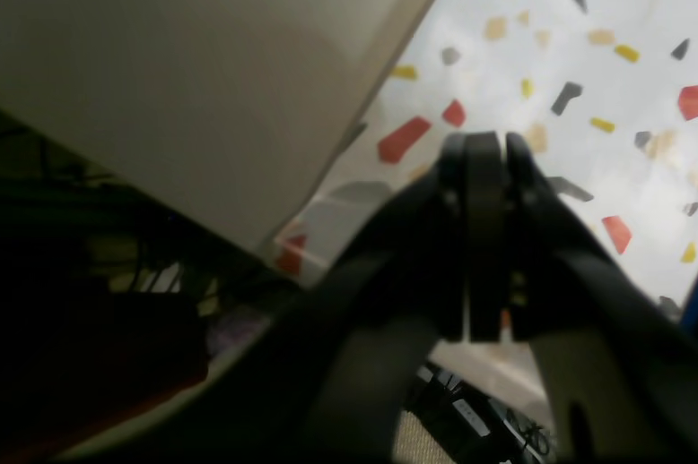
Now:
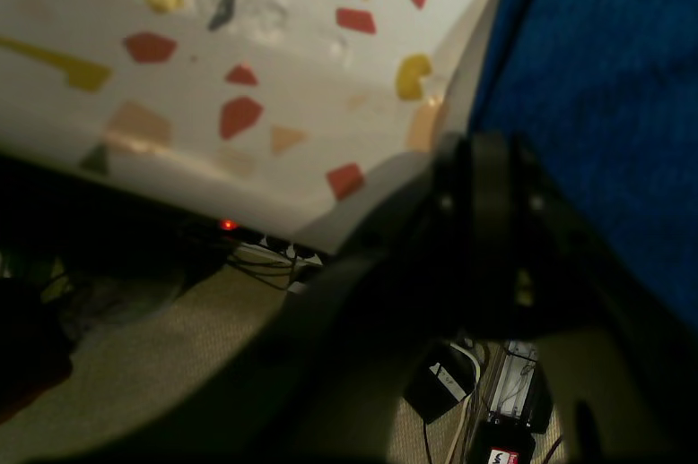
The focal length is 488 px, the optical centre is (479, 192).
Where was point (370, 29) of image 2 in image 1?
hidden
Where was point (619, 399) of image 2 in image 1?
on the gripper
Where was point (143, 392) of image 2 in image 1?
hidden
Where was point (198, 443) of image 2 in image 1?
on the gripper
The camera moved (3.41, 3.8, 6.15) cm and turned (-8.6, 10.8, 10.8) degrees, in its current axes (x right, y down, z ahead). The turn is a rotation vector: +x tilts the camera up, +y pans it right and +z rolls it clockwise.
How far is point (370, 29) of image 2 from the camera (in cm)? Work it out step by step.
Match in image 1: hidden, so can't triangulate
Depth by eye ≈ 12.7 cm
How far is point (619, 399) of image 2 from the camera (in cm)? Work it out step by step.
Match in image 1: it moves with the camera, so can't triangulate
Depth by eye ≈ 6.4 cm
